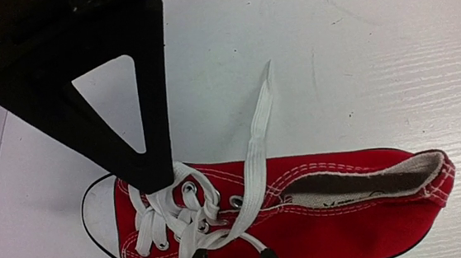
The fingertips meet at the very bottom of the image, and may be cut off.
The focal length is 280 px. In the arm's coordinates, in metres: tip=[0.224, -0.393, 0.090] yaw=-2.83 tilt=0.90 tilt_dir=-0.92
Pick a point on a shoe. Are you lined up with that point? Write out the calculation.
Shoe: at (331, 211)
Going straight down, the gripper lands at: (278, 245)
Offset right in the image: about 0.030 m
Offset up in the image: about 0.018 m
Image right, in the arm's axes = (cos(yaw), sin(yaw)) = (cos(-2.83), sin(-2.83)) = (-0.952, -0.307)
Image up, in the arm's axes = (-sin(yaw), cos(yaw)) = (0.307, -0.952)
Move = offset right * image right + offset up * image up = 0.030 * (-0.952, -0.307) + 0.018 * (0.307, -0.952) = (-0.023, -0.026) m
New position = tip + move = (0.224, -0.393) + (-0.023, -0.026) = (0.201, -0.419) m
Length of the move = sqrt((-0.023)^2 + (-0.026)^2) = 0.035 m
Lined up (within 0.02 m)? 0.035 >= 0.02, so no
